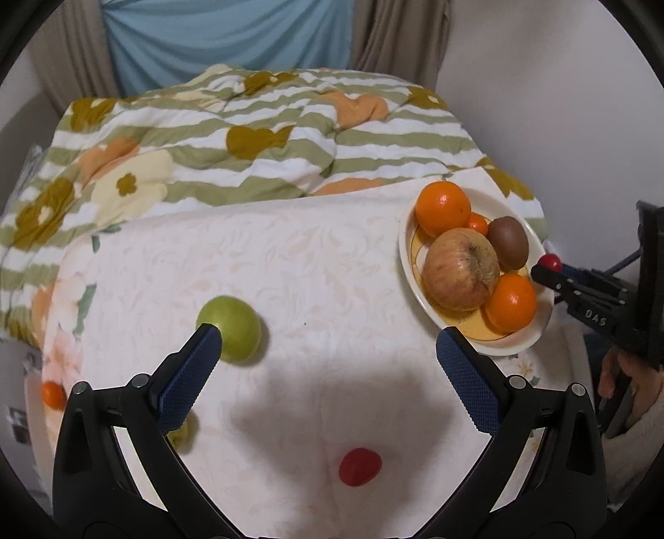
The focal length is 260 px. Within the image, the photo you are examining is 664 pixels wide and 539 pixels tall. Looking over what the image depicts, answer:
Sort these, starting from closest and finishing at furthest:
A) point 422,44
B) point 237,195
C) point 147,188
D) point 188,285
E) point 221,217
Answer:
point 188,285
point 221,217
point 237,195
point 147,188
point 422,44

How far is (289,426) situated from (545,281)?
0.865 feet

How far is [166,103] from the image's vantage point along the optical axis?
602 mm

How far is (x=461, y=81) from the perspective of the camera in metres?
0.837

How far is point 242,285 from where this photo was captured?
0.228 m

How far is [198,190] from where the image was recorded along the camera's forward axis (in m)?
0.514

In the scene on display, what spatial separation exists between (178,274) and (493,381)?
265 mm

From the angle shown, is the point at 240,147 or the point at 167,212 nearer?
the point at 167,212

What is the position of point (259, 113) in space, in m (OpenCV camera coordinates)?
(-0.227, -0.450, 0.710)

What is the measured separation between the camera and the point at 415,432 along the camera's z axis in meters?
0.167

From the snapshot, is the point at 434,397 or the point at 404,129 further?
the point at 404,129

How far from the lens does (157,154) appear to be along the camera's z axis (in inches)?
20.66

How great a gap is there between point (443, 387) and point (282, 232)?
21.8 cm

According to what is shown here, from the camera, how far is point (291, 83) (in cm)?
79.9

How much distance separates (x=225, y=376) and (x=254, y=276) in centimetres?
9.7

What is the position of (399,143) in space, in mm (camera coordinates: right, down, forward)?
(200, -319, 670)

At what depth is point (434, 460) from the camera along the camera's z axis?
0.498 feet

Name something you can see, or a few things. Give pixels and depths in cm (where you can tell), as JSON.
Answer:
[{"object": "green fruit", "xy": [233, 328], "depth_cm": 16.2}, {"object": "red fruit", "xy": [359, 467], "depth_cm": 13.4}, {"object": "striped flowered quilt", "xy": [257, 137], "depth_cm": 57.7}, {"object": "small orange", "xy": [53, 394]}, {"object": "cream plate", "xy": [409, 249], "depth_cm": 23.5}]
